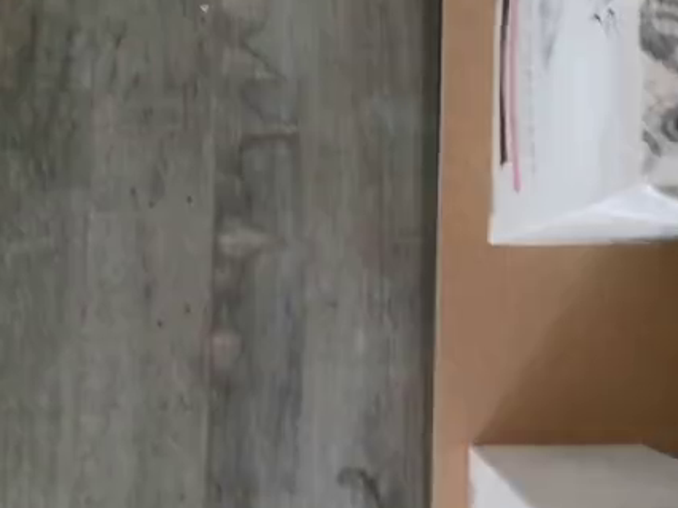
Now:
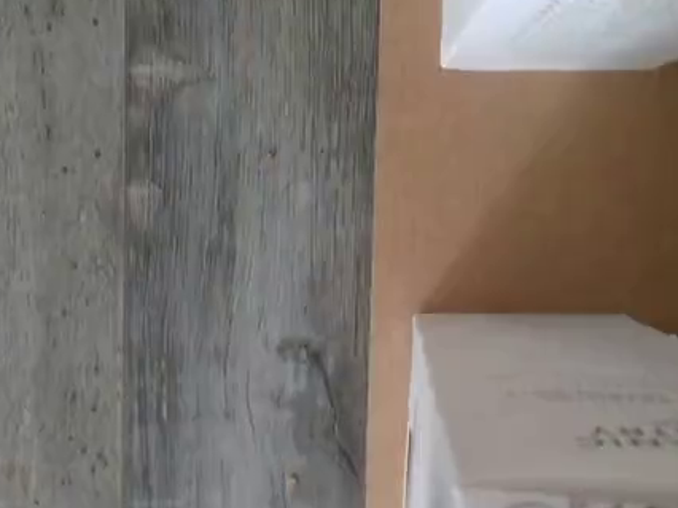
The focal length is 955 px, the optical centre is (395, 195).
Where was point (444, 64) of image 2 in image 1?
[492, 241]
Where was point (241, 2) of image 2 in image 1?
[309, 181]
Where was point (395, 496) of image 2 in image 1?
out of view
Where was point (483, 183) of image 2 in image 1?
[524, 337]
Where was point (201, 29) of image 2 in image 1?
[276, 204]
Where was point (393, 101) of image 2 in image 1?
[451, 270]
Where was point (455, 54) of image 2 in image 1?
[509, 239]
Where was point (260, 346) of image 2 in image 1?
[322, 474]
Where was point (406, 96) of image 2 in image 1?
[461, 266]
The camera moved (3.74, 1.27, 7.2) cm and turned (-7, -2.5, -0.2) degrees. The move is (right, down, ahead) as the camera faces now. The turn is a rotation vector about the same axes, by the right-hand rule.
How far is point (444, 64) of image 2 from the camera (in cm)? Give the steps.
In image 1: (492, 241)
Lens distortion: small
With the camera's turn undone = (492, 241) rotated by (7, 2.5, 0.2) degrees = (535, 124)
Parallax in x = 535 - 444 = 91 px
Pixels from centre = 535 - 395 = 140 px
Depth = (focal length · move right - pixels from centre · move ahead) / parallax = (955 · 3.74 - 140 · 7.2) / 91 = (3571.7 - 1008) / 91 = 2563.7 / 91 = 28.2 cm
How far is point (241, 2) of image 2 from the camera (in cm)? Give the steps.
In image 1: (309, 181)
Lens distortion: small
With the camera's turn undone = (309, 181) rotated by (7, 2.5, 0.2) degrees = (351, 63)
Parallax in x = 351 - 241 = 110 px
Pixels from centre = 351 - 395 = -44 px
Depth = (focal length · move right - pixels from centre · move ahead) / parallax = (955 · 3.74 - (-44) · 7.2) / 110 = (3571.7 - (-316.8)) / 110 = 3888.5 / 110 = 35.4 cm
